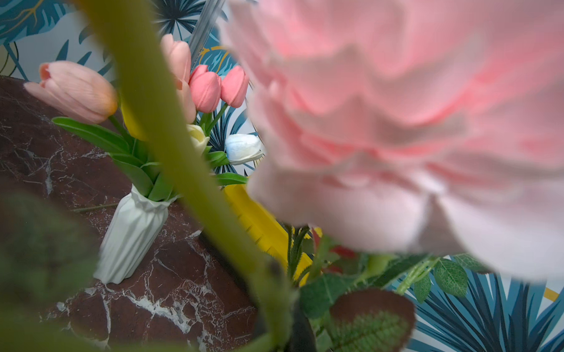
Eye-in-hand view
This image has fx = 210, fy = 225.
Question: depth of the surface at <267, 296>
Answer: 76 mm

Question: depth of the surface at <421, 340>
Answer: 467 mm

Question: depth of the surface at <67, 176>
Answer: 391 mm

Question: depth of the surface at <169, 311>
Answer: 353 mm

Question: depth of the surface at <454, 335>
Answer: 440 mm

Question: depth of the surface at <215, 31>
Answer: 689 mm

